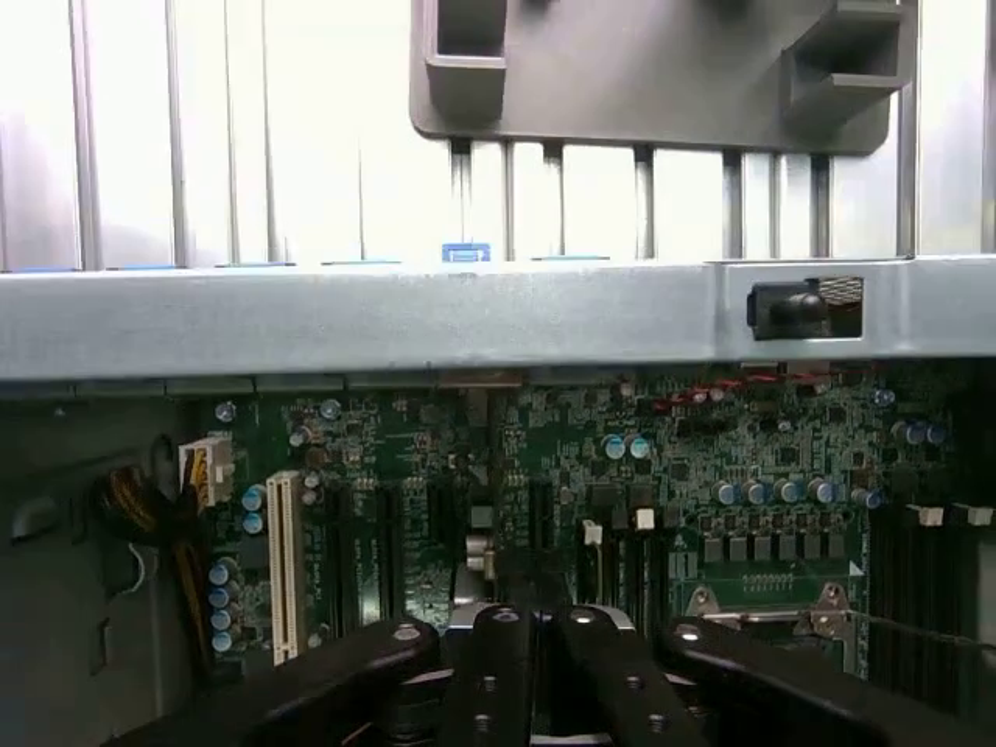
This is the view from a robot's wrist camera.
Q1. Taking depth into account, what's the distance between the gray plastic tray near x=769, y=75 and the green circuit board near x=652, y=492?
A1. Roughly 18.6 cm in a straight line.

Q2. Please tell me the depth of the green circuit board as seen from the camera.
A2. Maybe 24.5 cm.

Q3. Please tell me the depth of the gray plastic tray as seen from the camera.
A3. Approximately 26.1 cm.

